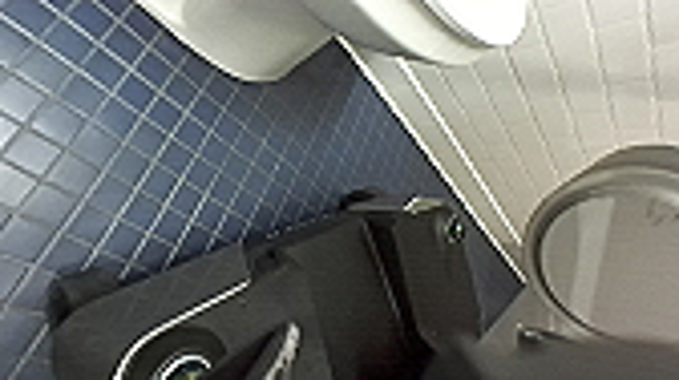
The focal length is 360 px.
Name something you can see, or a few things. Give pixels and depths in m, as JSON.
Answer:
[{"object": "blue mosaic floor", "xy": [123, 151], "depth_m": 0.575}]

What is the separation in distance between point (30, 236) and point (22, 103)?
0.596 ft

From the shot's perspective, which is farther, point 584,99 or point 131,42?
point 584,99

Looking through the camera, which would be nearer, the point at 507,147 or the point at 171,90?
the point at 171,90

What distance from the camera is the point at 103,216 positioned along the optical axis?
0.549 metres

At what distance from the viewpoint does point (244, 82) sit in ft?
2.338

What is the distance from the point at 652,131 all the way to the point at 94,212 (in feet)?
3.558

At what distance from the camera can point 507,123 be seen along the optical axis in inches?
36.83

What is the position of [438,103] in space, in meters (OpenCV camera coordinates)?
(0.282, -0.264, 0.984)

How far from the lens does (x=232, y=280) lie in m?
0.401

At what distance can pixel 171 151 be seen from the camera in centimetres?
62.6

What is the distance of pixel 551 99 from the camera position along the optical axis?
32.34 inches

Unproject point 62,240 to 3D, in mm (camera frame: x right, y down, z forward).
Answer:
(-387, 58, 514)

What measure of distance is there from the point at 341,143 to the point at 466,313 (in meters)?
0.474

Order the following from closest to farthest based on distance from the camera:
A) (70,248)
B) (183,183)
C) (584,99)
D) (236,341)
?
(236,341)
(70,248)
(183,183)
(584,99)

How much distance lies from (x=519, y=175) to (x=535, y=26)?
0.485 m

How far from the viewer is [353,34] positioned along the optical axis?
17.35 inches

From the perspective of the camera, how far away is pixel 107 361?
0.307 m
